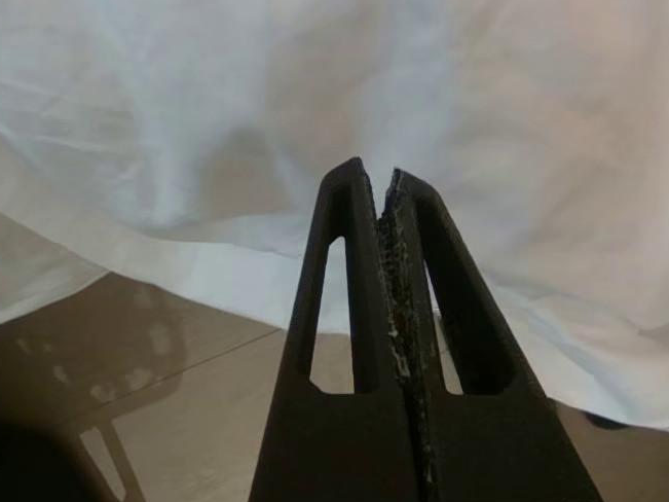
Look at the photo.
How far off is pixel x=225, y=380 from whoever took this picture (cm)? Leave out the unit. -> 81.1
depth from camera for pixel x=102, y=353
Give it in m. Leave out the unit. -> 0.819
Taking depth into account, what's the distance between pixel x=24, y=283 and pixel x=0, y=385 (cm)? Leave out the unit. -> 55.7
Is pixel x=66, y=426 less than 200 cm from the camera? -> yes
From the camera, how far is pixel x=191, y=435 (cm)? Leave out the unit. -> 82.7
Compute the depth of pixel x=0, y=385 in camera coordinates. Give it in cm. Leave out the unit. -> 83.5
